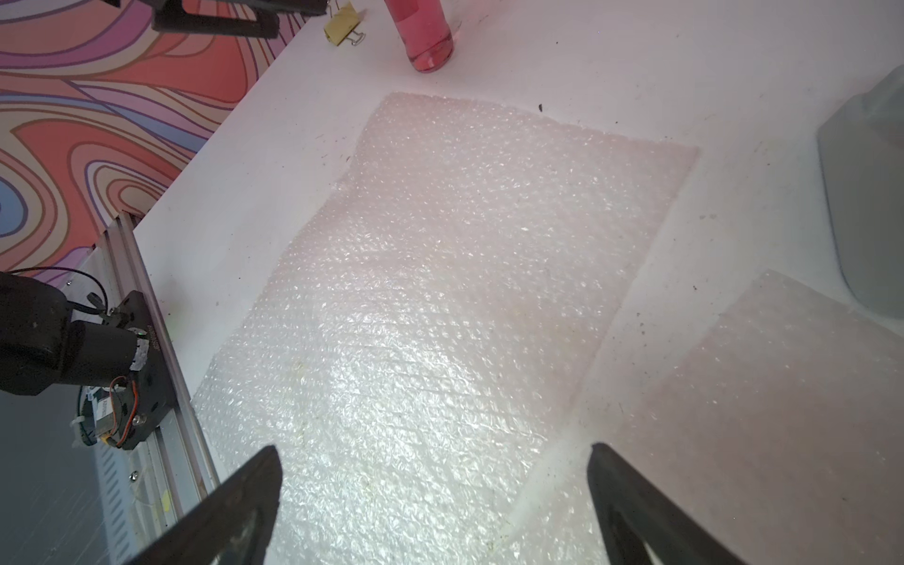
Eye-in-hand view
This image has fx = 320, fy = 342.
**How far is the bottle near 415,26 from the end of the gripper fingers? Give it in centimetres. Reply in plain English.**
I estimate 38 cm.

